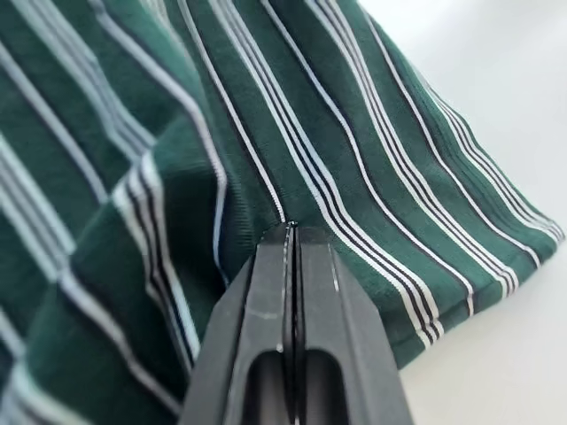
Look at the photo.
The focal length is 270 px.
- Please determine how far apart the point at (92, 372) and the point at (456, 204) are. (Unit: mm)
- 131 mm
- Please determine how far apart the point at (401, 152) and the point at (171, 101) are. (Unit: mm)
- 89 mm
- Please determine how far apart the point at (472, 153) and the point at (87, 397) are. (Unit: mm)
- 153 mm
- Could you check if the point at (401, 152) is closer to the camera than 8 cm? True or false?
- false
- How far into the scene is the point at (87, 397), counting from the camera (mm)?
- 62 mm
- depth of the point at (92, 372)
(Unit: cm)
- 6.3 cm
